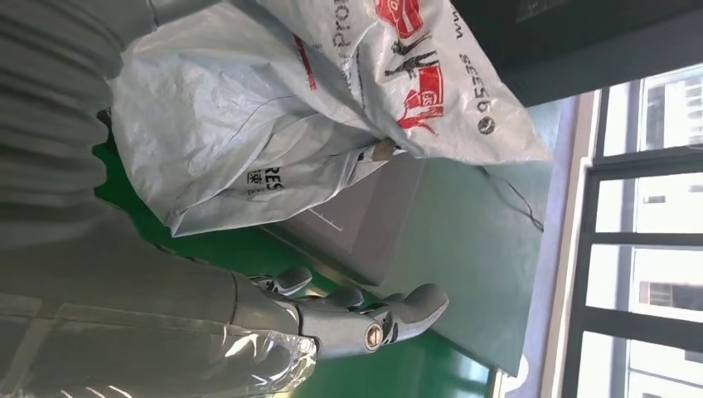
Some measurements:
**Question:** Given 0.6 meters, is pixel 422,278 nearer the camera than that?
**Answer:** yes

